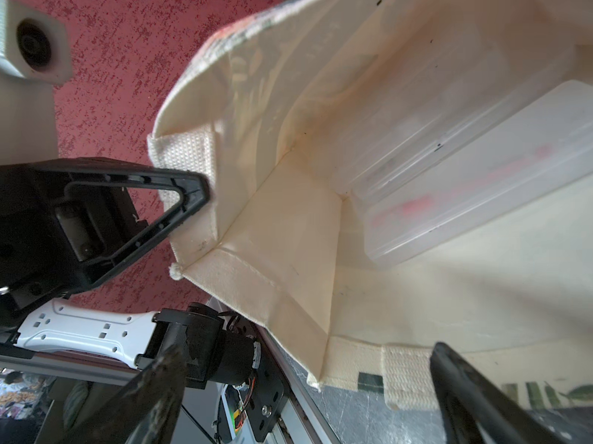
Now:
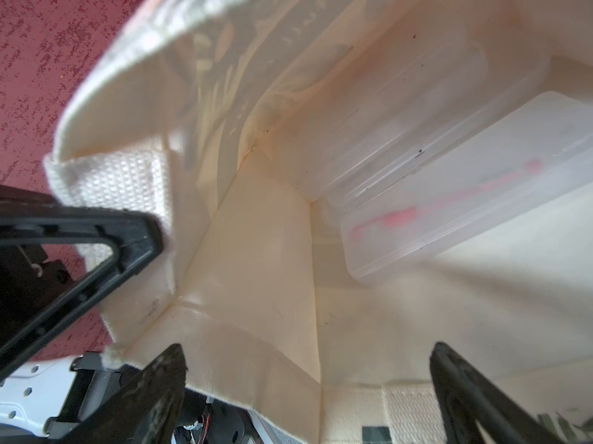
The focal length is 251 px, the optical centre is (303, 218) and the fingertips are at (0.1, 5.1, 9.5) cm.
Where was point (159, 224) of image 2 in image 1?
[207, 181]
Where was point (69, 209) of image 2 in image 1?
[157, 169]
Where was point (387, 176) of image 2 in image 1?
[408, 169]
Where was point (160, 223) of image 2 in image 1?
[208, 180]
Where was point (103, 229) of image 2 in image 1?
[175, 181]
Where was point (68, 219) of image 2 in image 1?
[156, 173]
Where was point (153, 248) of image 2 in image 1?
[203, 197]
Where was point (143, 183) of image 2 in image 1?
[198, 152]
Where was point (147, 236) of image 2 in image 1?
[200, 188]
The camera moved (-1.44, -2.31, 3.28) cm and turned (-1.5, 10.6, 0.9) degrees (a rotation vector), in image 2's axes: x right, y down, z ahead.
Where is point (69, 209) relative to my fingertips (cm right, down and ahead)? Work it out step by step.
Match in image 1: (157, 169)
Lens distortion: small
Corrected for the turn = (157, 169) rotated by (1.5, -10.6, -0.9) degrees = (84, 158)
Parallax in y = 158 − 209 = -51 px
Pixels from centre = 158 − 218 = -60 px
Depth = (focal length × move down − pixels from centre × move ahead) ÷ parallax = (251 × (-2.31) − (-60) × 3.28) ÷ (-51) = (-579.81 − (-196.8)) ÷ (-51) = -383.01 ÷ (-51) = 7.5 cm
Right of the camera = (x − centre x) × depth ÷ focal length = (69 − 303) × 7.5 ÷ 251 = -7.0 cm
Down from the camera = (y − centre y) × depth ÷ focal length = (209 − 218) × 7.5 ÷ 251 = -0.3 cm
Offset = (right, down, depth) − fingertips = (-7.0, -0.3, 7.5) − (0.1, 5.1, 9.5) = (-7.1, -5.4, -2.0) cm
If I closed now, would that point be between the fingertips? no
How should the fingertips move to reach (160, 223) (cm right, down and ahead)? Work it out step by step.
Match in image 1: (208, 180)
Lens distortion: small, but non-square pixels can throw off triangulation
Depth ≈ 9.4 cm
Right of the camera = (x − centre x) × depth ÷ focal length = (160 − 303) × 9.4 ÷ 251 = -5.4 cm
Down from the camera = (y − centre y) × depth ÷ focal length = (223 − 218) × 9.4 ÷ 251 = 0.2 cm
Offset = (right, down, depth) − fingertips = (-5.4, 0.2, 9.4) − (0.1, 5.1, 9.5) = (-5.5, -4.9, -0.1) cm
If I closed now, would that point be between the fingertips? no
